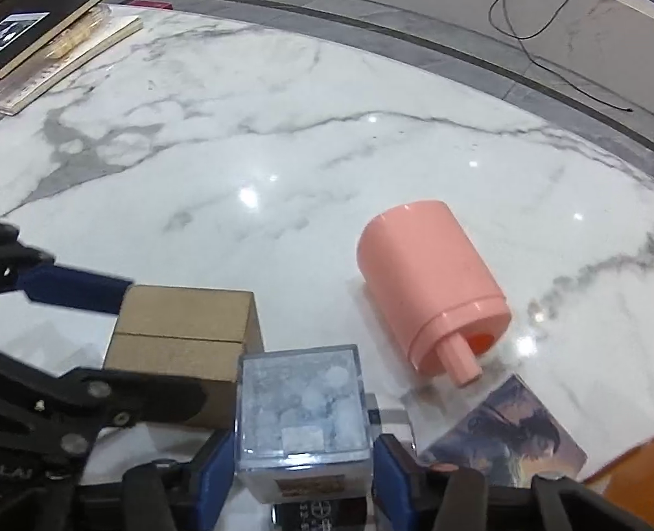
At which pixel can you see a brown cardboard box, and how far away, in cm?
(183, 338), 18.6 cm

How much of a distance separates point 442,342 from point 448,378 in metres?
0.04

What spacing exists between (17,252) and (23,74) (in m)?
0.39

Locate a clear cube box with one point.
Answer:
(301, 410)

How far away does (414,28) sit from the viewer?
1422mm

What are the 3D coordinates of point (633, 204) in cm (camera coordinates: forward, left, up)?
(33.4, -24.5, 5.7)

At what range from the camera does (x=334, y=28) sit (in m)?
1.41

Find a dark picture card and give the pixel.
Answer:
(509,430)

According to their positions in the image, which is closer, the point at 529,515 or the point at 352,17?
the point at 529,515

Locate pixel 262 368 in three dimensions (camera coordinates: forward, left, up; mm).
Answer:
(151, 21, -32)

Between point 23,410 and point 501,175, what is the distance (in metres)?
0.33

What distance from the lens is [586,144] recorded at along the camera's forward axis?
14.95 inches

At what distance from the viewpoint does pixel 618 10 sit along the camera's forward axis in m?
1.08

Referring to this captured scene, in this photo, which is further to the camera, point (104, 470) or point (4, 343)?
point (4, 343)

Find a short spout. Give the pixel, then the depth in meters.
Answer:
(457, 359), 0.199 meters

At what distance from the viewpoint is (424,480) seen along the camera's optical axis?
0.09 m

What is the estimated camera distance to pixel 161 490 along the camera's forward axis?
7.7 cm

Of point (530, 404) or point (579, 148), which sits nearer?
point (530, 404)

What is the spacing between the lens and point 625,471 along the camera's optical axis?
0.481ft

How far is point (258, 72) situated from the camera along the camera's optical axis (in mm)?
432

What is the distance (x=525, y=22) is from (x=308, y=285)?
56.37 inches
